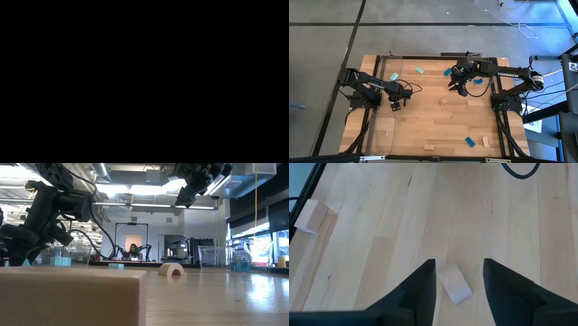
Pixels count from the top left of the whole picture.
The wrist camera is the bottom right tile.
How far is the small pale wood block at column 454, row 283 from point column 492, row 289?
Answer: around 19 cm
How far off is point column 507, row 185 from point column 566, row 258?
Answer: around 16 cm
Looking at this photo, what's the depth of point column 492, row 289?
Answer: around 10 cm
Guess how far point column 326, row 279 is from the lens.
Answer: around 36 cm
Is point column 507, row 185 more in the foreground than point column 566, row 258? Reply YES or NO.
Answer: NO
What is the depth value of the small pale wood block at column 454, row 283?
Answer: around 28 cm
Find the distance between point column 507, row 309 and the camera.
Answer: around 8 cm
